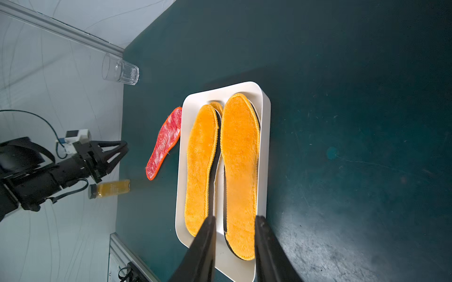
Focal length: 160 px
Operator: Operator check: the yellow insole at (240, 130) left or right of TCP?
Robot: Right.
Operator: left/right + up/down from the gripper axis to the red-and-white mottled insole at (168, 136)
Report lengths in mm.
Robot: Left 160 mm, down 93 mm.
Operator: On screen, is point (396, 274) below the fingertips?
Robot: Yes.
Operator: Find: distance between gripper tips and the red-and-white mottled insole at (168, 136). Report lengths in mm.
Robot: 360 mm.
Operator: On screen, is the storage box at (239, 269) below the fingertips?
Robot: Yes.
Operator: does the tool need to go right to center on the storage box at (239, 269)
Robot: Yes.
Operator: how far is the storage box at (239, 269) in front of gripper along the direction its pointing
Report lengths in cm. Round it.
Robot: 7 cm.
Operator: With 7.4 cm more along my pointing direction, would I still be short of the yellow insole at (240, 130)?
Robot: Yes.
